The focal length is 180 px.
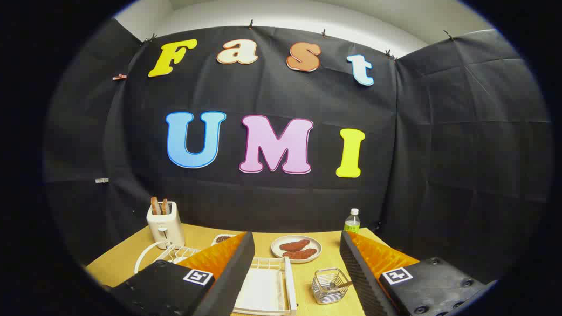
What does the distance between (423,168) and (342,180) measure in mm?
494

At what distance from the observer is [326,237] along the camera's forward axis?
0.720 metres

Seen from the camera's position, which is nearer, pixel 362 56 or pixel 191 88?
pixel 191 88

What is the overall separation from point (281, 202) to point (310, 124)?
18.60 inches

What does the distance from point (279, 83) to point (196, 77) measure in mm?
468

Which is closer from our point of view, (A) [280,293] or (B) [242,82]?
(A) [280,293]

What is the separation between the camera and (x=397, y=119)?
942 millimetres

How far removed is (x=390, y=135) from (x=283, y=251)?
963 mm

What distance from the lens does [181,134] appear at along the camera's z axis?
2.573ft

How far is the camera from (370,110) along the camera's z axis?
92.8 cm

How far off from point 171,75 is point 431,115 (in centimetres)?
152.3

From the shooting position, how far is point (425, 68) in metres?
0.695

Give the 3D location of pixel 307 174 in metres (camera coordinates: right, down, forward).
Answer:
(0.133, 0.098, 0.875)

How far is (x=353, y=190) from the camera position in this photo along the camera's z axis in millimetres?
918

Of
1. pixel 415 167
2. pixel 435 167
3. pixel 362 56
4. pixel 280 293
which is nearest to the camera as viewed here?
pixel 280 293

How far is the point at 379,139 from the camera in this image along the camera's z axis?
0.940 meters

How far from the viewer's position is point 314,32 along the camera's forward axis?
0.878 m

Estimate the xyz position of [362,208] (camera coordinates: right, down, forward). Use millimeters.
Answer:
(480, 345, 930)

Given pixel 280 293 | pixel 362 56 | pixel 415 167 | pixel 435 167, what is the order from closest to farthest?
pixel 280 293
pixel 435 167
pixel 415 167
pixel 362 56

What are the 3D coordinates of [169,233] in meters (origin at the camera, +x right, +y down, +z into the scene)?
(-0.418, 0.306, 0.490)

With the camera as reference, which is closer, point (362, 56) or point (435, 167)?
point (435, 167)

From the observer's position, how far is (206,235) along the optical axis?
68.2 cm

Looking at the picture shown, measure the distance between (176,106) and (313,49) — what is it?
864 mm
